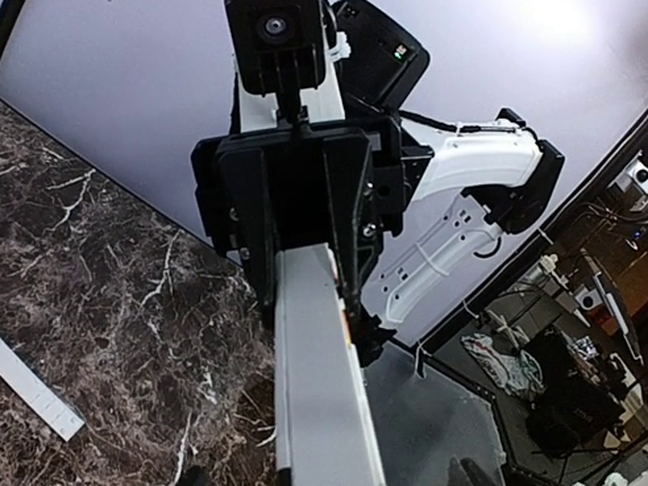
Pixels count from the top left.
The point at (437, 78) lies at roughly 0.661 meters from the camera.
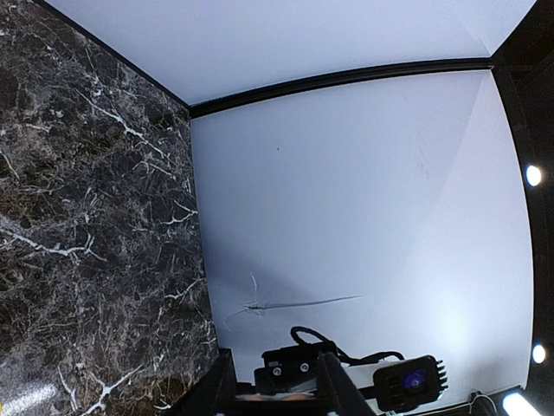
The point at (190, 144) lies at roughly 0.796 meters from the camera.
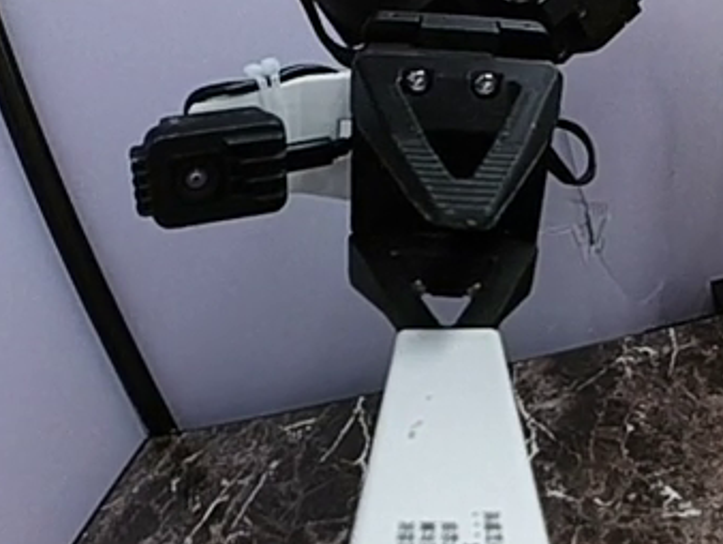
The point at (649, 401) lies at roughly 0.607 meters from the camera.
